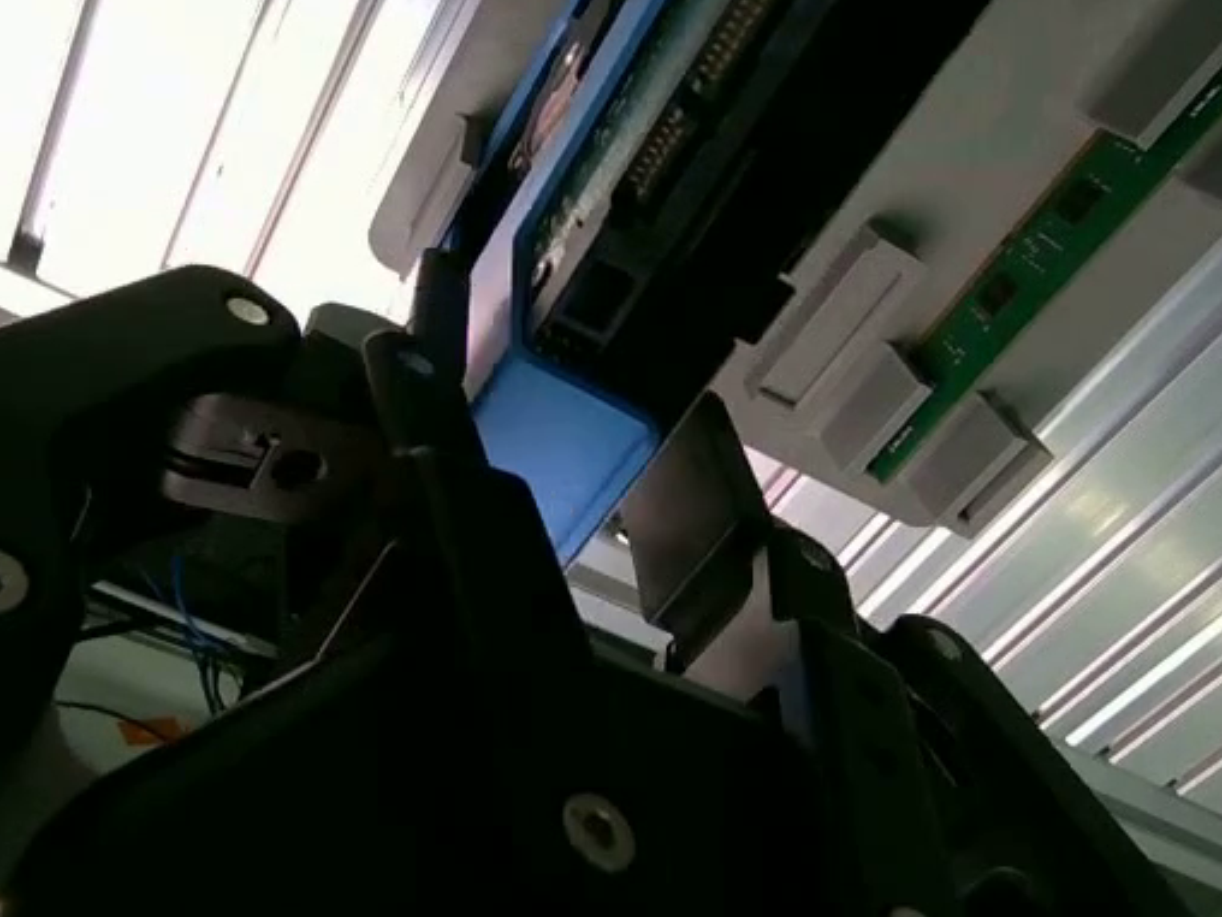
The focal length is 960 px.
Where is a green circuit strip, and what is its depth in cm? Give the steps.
Pixel: (1114, 174)
Edges: (1026, 221), (1079, 270)
Span in pixels = √((1079 − 1026)² + (270 − 221)²) = 72 px
Actual span ≈ 1.9 cm
Distance = focal length × actual span ÷ span in pixels = 960 × 1.9 ÷ 72 = 25.3 cm
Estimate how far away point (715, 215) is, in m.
0.11
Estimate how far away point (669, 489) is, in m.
0.14
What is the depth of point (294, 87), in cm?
24.8
